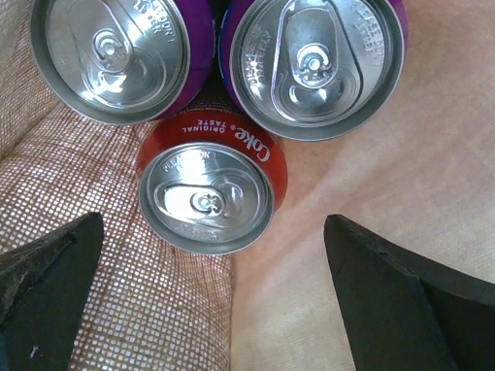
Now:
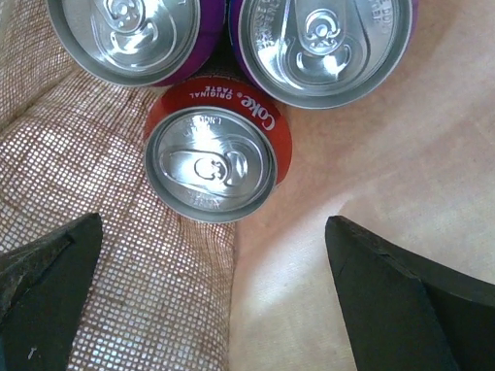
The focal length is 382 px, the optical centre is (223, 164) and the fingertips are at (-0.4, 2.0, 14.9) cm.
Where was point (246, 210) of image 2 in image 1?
[243, 240]
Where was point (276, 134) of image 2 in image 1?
[271, 165]
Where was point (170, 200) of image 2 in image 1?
[165, 232]
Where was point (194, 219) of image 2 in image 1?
[188, 251]
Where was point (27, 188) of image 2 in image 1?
[16, 220]
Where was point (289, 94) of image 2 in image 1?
[284, 127]
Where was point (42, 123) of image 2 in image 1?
[29, 161]
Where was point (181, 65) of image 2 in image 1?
[172, 102]
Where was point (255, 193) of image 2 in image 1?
[253, 223]
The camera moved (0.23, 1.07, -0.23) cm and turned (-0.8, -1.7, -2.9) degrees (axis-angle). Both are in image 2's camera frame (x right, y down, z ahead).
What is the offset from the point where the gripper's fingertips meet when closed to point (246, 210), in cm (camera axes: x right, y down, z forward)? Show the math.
In image 1: (243, 240)
Lens distortion: small
Corrected for the turn = (243, 240) rotated by (0.8, 1.7, 2.9) degrees = (251, 236)
Parallax in y = 236 − 210 = 26 px
Pixels from centre = 236 − 164 = 72 px
Depth = (focal length × move down − pixels from centre × move ahead) ÷ parallax = (382 × 1.07 − 72 × (-0.23)) ÷ 26 = (408.74 − (-16.56)) ÷ 26 = 425.3 ÷ 26 = 16.4 cm
Right of the camera = (x − centre x) × depth ÷ focal length = (246 − 223) × 16.4 ÷ 382 = 1.0 cm
Down from the camera = (y − centre y) × depth ÷ focal length = (210 − 164) × 16.4 ÷ 382 = 2.0 cm
Offset = (right, down, depth) − fingertips = (1.0, 2.0, 16.4) − (-0.4, 2.0, 14.9) = (1.4, 0.0, 1.5) cm
Is that point where the fingertips would close? maybe
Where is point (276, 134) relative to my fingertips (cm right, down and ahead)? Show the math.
In image 1: (271, 165)
Lens distortion: small
Corrected for the turn = (271, 165) rotated by (0.8, 1.7, 2.9) degrees = (283, 162)
Parallax in y = 162 − 134 = 28 px
Pixels from centre = 162 − 164 = -2 px
Depth = (focal length × move down − pixels from centre × move ahead) ÷ parallax = (382 × 1.07 − (-2) × (-0.23)) ÷ 28 = (408.74 − 0.46) ÷ 28 = 408.28 ÷ 28 = 14.6 cm
Right of the camera = (x − centre x) × depth ÷ focal length = (276 − 223) × 14.6 ÷ 382 = 2.0 cm
Down from the camera = (y − centre y) × depth ÷ focal length = (134 − 164) × 14.6 ÷ 382 = -1.1 cm
Offset = (right, down, depth) − fingertips = (2.0, -1.1, 14.6) − (-0.4, 2.0, 14.9) = (2.4, -3.1, -0.3) cm
Is that point where the fingertips would close? no
